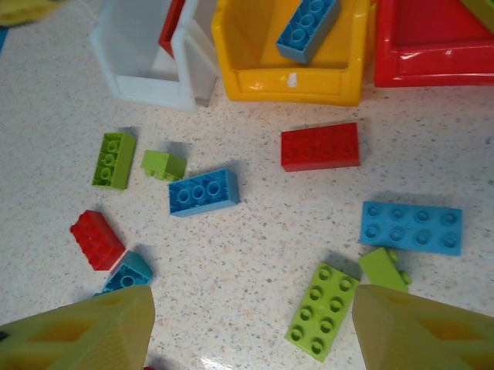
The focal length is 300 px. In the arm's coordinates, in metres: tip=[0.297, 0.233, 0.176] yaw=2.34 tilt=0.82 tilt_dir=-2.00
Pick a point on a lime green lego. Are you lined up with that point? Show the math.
Lime green lego: at (325, 304)
Spot straight below the gripper: (324, 287)
Gap right in the image: about -0.001 m
Gap up in the image: about -0.012 m
Image right, in the arm's axes = (cos(yaw), sin(yaw)) = (cos(2.34), sin(2.34)) = (-0.696, 0.718)
Image up, in the arm's axes = (-sin(yaw), cos(yaw)) = (-0.718, -0.696)
Move = gap right * image right + gap up * image up = -0.001 * (-0.696, 0.718) + (-0.012) * (-0.718, -0.696) = (0.009, 0.008) m
Goal = tip + move = (0.297, 0.233) + (0.009, 0.008) = (0.306, 0.241) m
Length of the move = sqrt(0.009^2 + 0.008^2) = 0.012 m
Lined up (within 0.02 m)? 0.012 < 0.02, so yes
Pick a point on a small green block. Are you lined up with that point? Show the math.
Small green block: at (160, 165)
Spot straight below the gripper: (324, 287)
Gap right in the image: about -0.145 m
Gap up in the image: about 0.114 m
Image right, in the arm's axes = (cos(yaw), sin(yaw)) = (cos(2.34), sin(2.34)) = (-0.696, 0.718)
Image up, in the arm's axes = (-sin(yaw), cos(yaw)) = (-0.718, -0.696)
Move = gap right * image right + gap up * image up = -0.145 * (-0.696, 0.718) + 0.114 * (-0.718, -0.696) = (0.019, -0.183) m
Goal = tip + move = (0.297, 0.233) + (0.019, -0.183) = (0.316, 0.050) m
Length of the move = sqrt(0.019^2 + (-0.183)^2) = 0.184 m
Lined up (within 0.02 m)? 0.184 >= 0.02, so no
